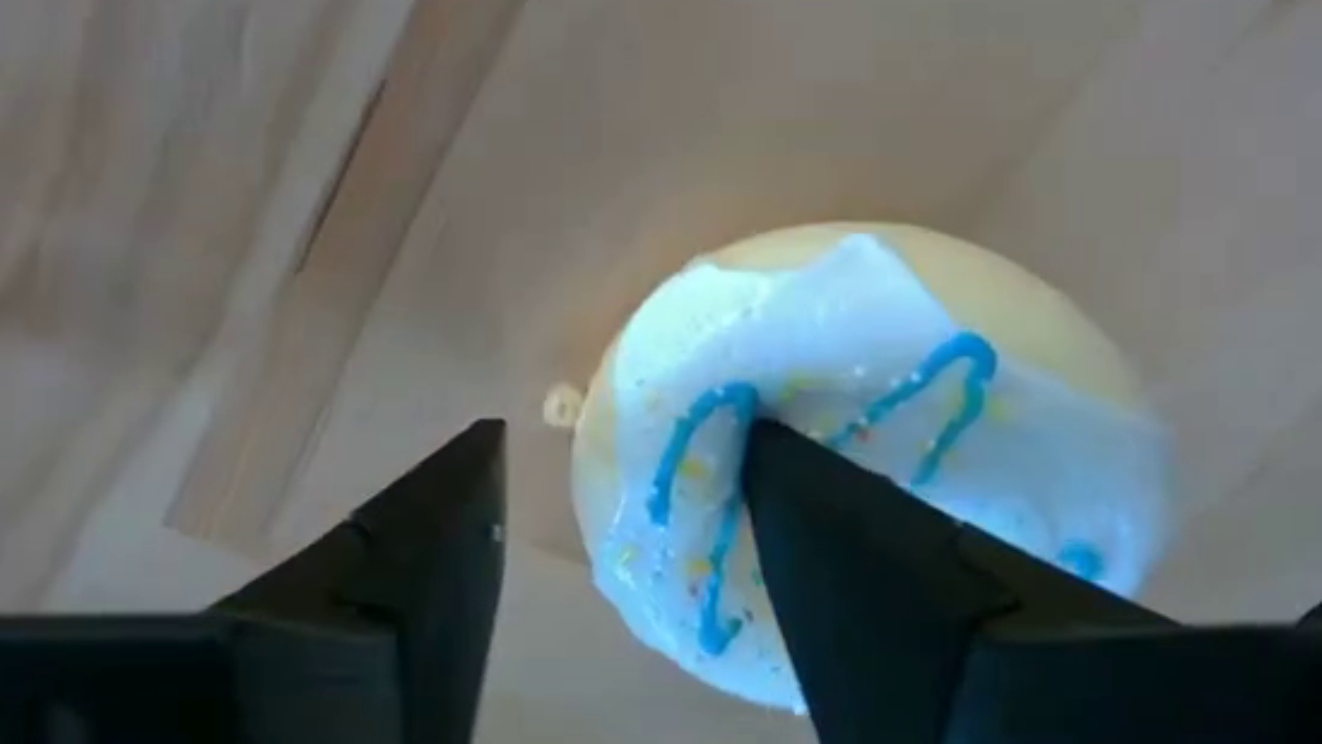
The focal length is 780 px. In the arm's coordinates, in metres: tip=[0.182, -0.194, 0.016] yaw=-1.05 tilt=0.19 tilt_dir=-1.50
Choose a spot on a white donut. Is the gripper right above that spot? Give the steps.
White donut: pixel (697, 453)
Going straight down, the gripper lands at: (641, 463)
Offset right in the picture ≈ 0.004 m
Offset up in the picture ≈ 0.006 m
Picture right, in the arm's axes = (cos(yaw), sin(yaw)) = (cos(-1.05), sin(-1.05)) = (0.498, -0.867)
Picture up, in the arm's axes = (-sin(yaw), cos(yaw)) = (0.867, 0.498)
Move = offset right · picture right + offset up · picture up = 0.004 · (0.498, -0.867) + 0.006 · (0.867, 0.498) = (0.007, 0.000) m
Goal = tip + move = (0.182, -0.194) + (0.007, 0.000) = (0.189, -0.194) m
Distance to move = √(0.007² + 0.000²) = 0.007 m
Lined up (within 0.02 m)? 0.007 < 0.02, so yes
